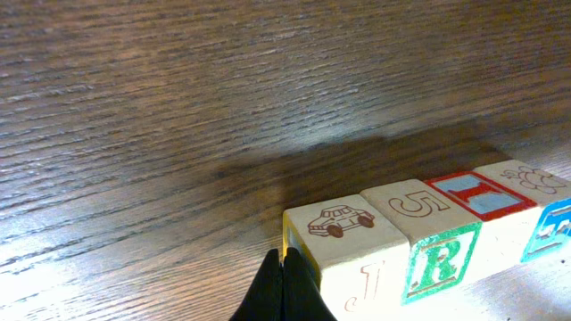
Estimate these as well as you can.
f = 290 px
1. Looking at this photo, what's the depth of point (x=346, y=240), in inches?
3.5
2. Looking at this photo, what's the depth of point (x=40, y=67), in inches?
2.5
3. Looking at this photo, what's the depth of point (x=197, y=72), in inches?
2.9
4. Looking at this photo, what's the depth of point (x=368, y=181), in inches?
4.4
